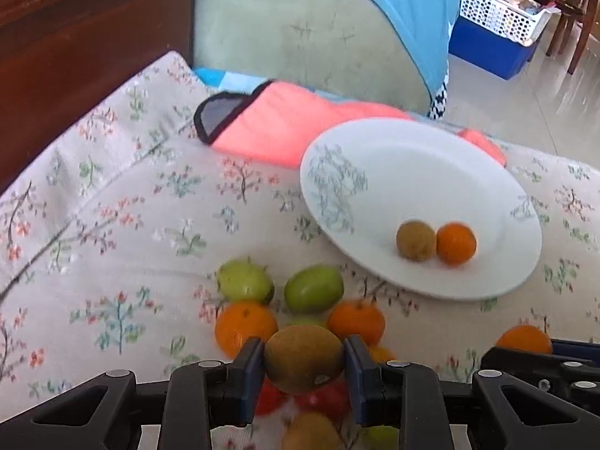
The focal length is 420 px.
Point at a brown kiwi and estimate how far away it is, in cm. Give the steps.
Pixel: (302, 357)
Opposite edges: (303, 324), (303, 393)
Apparent size = 393 - 324 = 69 px
Real size ~ 2.4 cm
Depth = focal length * real size / apparent size = 420 * 2.4 / 69 = 14.6 cm
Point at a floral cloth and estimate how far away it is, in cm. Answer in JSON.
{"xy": [86, 273], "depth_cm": 24.8}
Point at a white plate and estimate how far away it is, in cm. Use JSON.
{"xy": [371, 177], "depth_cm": 34.2}
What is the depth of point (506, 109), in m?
1.375
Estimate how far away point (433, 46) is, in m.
0.430
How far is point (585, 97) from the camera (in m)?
1.767
